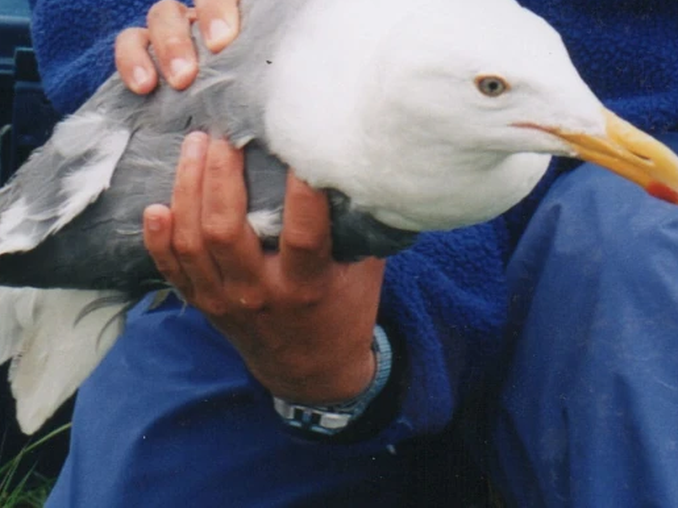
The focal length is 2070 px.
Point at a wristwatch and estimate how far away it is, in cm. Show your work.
Pixel: (341, 409)
Edges: (298, 428), (391, 357)
Size in the image = sqrt((391 - 298)**2 + (428 - 357)**2) = 117 px
True size ~ 7.0 cm
Distance = focal length * true size / size in the image = 2070 * 7.0 / 117 = 123.8 cm
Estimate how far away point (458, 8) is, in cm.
98.0
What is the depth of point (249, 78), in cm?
107.5
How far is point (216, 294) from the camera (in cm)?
114.7
